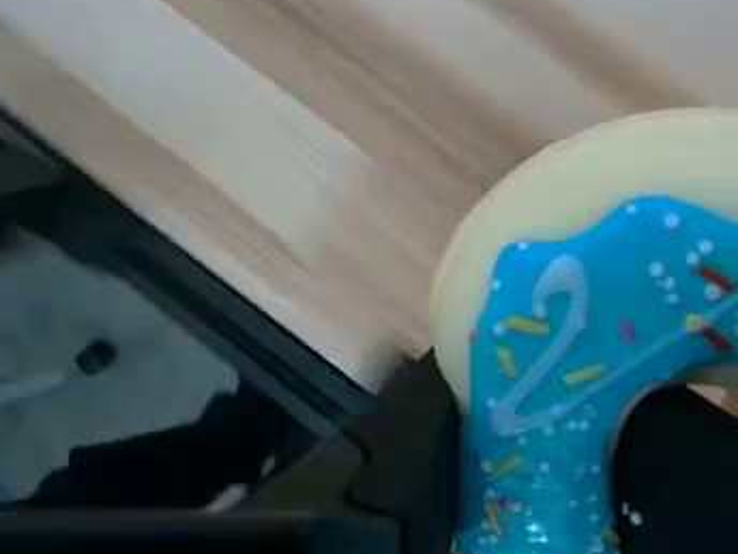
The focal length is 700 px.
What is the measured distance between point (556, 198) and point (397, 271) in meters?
0.096

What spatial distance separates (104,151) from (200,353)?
6.2 centimetres

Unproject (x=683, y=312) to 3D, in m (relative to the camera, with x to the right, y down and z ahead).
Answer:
(0.035, 0.004, 0.074)

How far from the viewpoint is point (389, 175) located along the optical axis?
0.553ft

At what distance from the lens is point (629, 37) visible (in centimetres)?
13.8

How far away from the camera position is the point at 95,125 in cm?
20.0

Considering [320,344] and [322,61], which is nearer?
[322,61]

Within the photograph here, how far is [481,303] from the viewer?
8.1 cm

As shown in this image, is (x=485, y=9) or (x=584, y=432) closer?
(x=584, y=432)

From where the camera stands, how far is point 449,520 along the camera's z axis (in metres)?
0.088

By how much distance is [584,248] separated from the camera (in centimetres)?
7.5

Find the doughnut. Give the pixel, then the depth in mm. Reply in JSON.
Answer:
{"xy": [719, 381], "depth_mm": 81}

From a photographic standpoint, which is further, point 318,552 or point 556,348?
point 556,348

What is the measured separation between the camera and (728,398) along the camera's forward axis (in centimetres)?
8.3

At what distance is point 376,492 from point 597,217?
0.038m

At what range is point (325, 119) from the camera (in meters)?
0.171

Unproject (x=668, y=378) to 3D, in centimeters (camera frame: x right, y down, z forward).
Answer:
(3.5, 1.2, 7.8)
